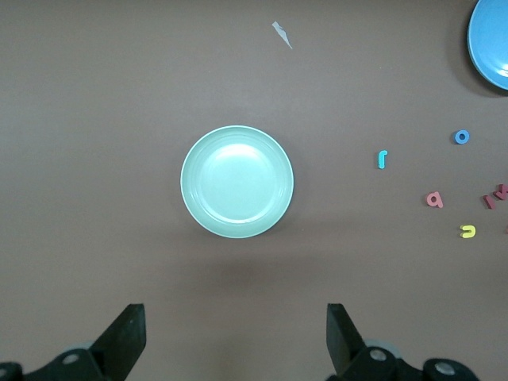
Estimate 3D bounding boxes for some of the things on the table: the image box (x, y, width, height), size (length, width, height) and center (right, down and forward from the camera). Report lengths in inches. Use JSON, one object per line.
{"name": "mint green plate", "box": [181, 125, 113, 113], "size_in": [7.6, 7.5, 0.8], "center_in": [-1.2, -0.6, 21.7]}

